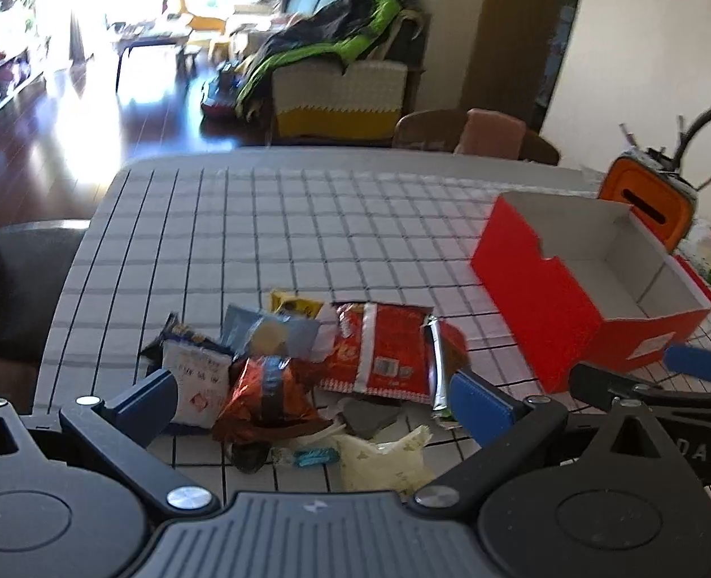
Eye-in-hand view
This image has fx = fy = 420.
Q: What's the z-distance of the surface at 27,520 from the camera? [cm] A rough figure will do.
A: Depth: 4 centimetres.
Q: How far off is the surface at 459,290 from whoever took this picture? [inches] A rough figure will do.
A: It's roughly 19 inches from the lens.
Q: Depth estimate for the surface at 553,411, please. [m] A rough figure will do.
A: Its depth is about 0.09 metres.
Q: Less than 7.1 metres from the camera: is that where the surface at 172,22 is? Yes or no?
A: yes
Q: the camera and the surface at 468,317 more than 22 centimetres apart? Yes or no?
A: yes
